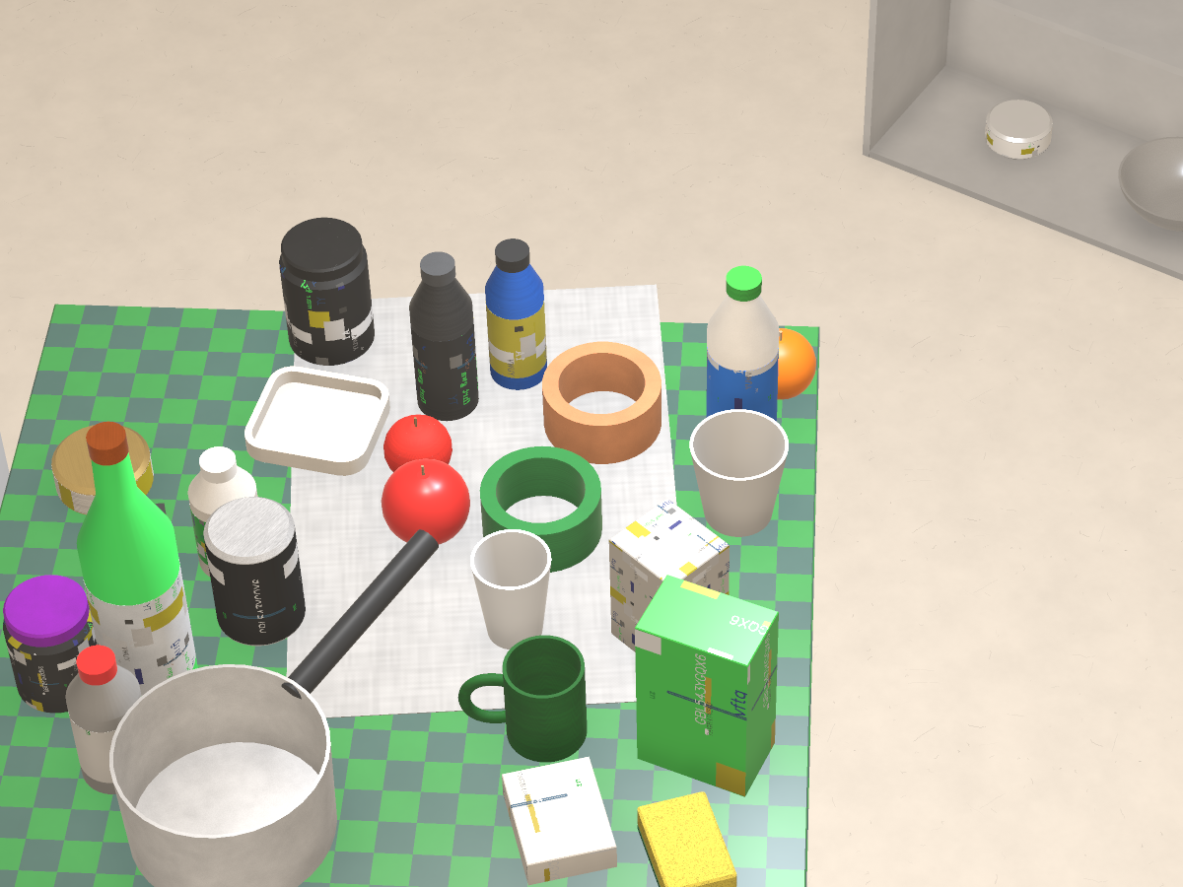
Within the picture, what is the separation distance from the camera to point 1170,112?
4031mm

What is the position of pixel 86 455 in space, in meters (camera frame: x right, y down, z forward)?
(-0.437, 0.011, 2.737)

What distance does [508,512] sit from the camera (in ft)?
8.944

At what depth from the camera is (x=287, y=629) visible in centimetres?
262.1

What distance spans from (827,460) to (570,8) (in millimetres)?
912

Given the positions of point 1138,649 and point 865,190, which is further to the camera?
point 865,190

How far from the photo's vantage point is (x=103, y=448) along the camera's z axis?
2372mm

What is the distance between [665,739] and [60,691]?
0.492m

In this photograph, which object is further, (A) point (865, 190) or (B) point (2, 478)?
(A) point (865, 190)

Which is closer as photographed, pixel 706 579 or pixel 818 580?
pixel 706 579

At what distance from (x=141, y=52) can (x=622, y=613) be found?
6.276 ft

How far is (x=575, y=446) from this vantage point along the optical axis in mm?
2756

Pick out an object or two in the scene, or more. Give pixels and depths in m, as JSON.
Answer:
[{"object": "jar", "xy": [326, 292], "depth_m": 2.783}, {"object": "cup", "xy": [738, 469], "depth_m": 2.726}]

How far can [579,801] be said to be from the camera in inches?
97.44

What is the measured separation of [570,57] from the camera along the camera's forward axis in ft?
13.922

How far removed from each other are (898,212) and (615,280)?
0.378 m

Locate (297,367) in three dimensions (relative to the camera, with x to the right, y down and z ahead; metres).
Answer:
(-0.263, -0.068, 2.832)

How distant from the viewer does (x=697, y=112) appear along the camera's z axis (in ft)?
13.642
